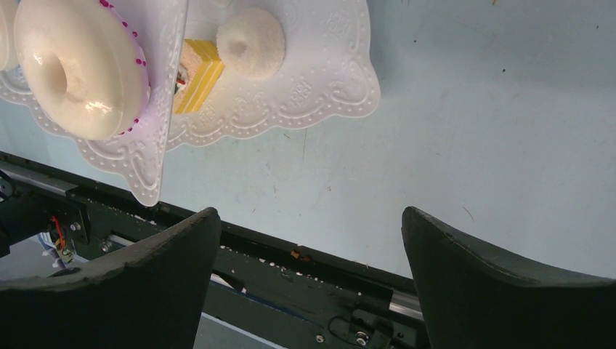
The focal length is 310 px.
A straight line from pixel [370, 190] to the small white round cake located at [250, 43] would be 0.158 m long.
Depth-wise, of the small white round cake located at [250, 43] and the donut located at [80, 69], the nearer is the donut.
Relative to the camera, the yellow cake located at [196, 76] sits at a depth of 0.267 m.
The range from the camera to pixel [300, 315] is 0.360 m.
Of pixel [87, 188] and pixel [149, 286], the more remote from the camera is pixel [87, 188].
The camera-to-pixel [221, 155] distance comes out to 0.331 m.
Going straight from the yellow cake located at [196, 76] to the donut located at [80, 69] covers 0.140 m.
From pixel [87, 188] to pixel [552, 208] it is 0.556 m.
